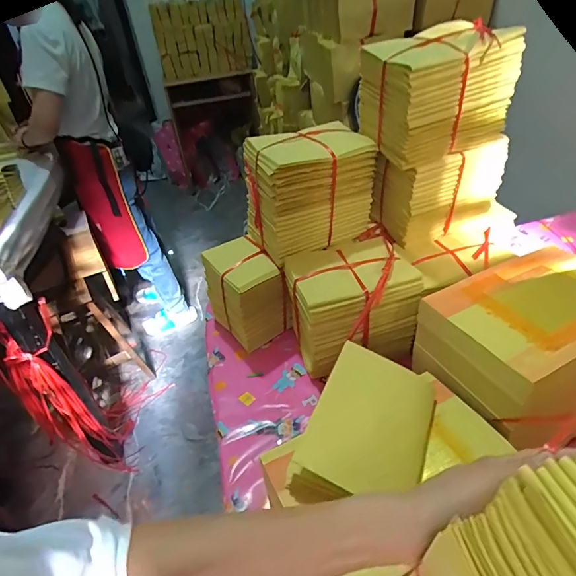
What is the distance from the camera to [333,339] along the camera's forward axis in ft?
1.818

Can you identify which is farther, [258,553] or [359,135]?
[359,135]

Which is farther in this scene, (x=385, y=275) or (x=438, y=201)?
(x=438, y=201)

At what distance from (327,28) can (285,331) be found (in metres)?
1.025

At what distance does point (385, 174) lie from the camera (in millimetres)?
602

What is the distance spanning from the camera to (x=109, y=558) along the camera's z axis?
0.284 meters

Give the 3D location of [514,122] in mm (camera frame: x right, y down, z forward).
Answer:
(580, -423, 1023)

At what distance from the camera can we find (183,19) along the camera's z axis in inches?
81.61

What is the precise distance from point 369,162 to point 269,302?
0.837 ft

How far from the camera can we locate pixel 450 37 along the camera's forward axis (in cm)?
49.9

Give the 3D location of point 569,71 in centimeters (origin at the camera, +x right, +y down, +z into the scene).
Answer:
(67.4, -51.9, 95.8)

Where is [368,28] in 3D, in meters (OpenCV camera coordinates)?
(0.226, -0.725, 1.119)

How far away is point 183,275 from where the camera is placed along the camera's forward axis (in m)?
2.076

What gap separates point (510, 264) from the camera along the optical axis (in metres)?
0.534

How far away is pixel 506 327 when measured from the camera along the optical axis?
0.449 metres

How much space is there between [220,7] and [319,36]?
1.331 metres

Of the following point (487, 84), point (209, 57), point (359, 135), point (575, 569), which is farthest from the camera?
point (209, 57)

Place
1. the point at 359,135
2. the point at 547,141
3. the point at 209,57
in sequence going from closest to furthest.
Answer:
the point at 359,135 → the point at 547,141 → the point at 209,57

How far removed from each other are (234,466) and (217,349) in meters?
0.208

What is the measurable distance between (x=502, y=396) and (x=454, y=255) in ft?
0.795

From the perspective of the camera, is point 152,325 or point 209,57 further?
point 209,57

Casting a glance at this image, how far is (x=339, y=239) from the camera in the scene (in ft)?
2.059

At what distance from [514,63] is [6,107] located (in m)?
2.626
